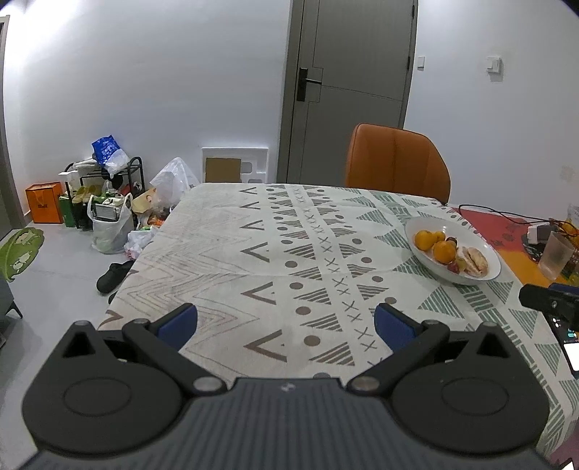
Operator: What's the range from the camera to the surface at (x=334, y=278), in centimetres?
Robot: It's roughly 37.8 cm from the lens.
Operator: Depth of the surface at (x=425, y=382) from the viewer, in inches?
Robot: I'd estimate 2.2 in.
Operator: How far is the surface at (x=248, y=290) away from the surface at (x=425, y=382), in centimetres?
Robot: That's roughly 30.0 cm.
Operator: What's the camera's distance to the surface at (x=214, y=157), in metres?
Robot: Looks like 1.711 m.
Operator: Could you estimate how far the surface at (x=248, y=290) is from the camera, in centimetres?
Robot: Approximately 34.2 cm.
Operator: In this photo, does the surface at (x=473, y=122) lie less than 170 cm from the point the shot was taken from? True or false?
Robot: true
